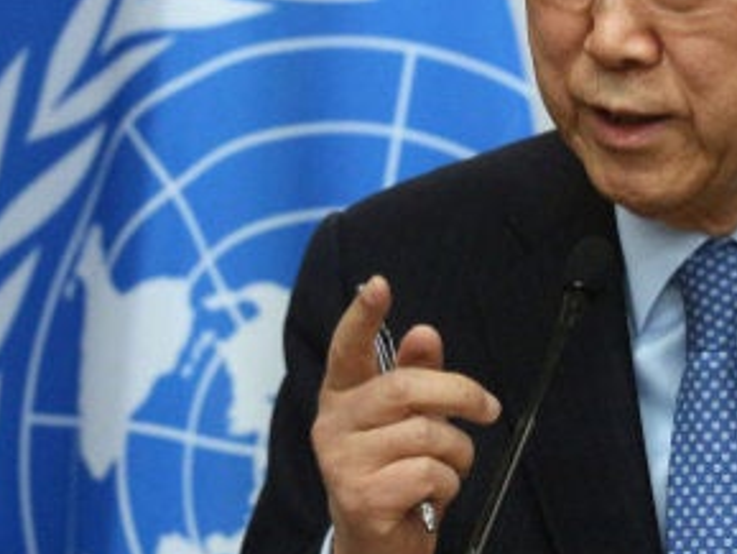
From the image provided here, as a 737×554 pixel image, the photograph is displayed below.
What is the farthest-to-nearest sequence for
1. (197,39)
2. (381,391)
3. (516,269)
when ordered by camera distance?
1. (197,39)
2. (516,269)
3. (381,391)

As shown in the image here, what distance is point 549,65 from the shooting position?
4.69m

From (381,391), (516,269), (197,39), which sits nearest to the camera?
(381,391)

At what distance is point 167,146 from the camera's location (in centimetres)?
663

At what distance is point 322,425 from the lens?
433cm

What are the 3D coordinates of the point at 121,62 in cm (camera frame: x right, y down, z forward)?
(-29, -25, 667)

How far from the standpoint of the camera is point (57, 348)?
6764 millimetres

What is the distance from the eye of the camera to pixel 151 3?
21.8 ft

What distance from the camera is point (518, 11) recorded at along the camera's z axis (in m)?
7.24

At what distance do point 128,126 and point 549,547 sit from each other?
1909 mm

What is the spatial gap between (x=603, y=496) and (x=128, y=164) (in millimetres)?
1938

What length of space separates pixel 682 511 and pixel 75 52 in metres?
2.09

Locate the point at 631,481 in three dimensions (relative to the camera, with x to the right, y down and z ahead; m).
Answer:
(0.22, 0.17, 4.79)

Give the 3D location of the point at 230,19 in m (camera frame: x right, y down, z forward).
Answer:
(-0.16, -0.30, 6.65)

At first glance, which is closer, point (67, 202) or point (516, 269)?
point (516, 269)

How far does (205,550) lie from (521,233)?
5.10ft

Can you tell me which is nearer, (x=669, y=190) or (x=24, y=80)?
(x=669, y=190)

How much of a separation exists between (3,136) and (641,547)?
2086mm

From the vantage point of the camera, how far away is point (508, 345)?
5.02 metres

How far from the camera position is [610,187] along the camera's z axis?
4660 millimetres

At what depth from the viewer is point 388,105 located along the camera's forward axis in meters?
6.69

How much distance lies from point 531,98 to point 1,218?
0.69m

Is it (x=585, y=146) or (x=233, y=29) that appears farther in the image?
(x=233, y=29)
